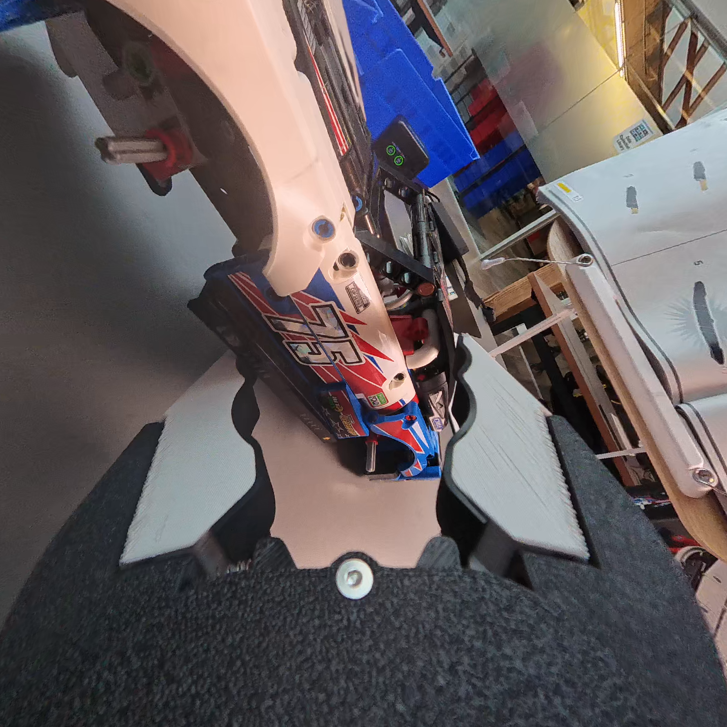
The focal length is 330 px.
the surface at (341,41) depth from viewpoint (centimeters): 12.3
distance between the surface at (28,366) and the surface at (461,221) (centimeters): 451.2
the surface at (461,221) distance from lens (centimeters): 407.3
